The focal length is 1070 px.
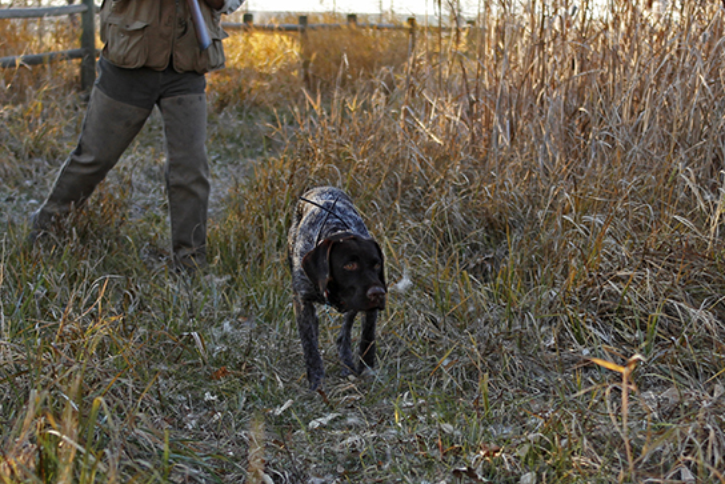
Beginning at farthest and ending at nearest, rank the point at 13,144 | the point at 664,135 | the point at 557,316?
the point at 13,144, the point at 664,135, the point at 557,316

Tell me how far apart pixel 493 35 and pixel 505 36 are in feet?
0.76

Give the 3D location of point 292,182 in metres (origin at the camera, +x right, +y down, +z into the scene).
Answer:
(-0.41, -0.35, 6.27)

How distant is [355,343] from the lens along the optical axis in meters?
4.70

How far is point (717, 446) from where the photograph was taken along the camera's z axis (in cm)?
299

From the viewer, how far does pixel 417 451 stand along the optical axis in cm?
342

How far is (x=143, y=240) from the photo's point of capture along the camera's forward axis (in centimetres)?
621

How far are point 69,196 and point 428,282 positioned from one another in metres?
2.18

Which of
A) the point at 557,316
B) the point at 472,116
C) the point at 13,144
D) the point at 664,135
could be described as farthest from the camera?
the point at 13,144

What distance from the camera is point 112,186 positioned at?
7336 millimetres

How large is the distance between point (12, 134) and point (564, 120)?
5.13 metres

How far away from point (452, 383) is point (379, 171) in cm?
226

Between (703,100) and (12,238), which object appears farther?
(12,238)

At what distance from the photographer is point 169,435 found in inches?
141

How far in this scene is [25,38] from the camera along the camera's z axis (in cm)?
1205

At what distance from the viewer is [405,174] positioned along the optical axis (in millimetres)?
6049

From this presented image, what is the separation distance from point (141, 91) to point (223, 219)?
49.8 inches

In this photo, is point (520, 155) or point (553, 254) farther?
point (520, 155)

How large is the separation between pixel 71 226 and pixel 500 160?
2.35m

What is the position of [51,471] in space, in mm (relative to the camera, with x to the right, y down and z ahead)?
(-779, 575, 2704)

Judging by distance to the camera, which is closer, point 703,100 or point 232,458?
point 232,458

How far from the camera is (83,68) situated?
41.5 ft

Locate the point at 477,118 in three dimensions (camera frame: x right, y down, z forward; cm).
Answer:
(66, -70, 605)
